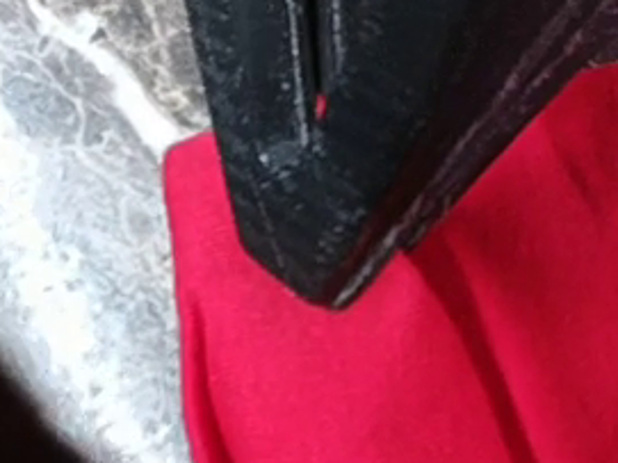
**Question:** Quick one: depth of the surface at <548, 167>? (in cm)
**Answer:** Approx. 10.4 cm

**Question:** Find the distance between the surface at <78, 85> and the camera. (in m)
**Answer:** Approx. 0.113 m

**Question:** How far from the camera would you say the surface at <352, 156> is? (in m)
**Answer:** Approx. 0.070 m

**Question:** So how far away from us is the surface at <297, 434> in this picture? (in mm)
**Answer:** Approx. 89 mm

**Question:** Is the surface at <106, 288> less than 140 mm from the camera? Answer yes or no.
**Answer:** Yes

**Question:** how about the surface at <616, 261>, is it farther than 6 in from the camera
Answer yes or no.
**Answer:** No

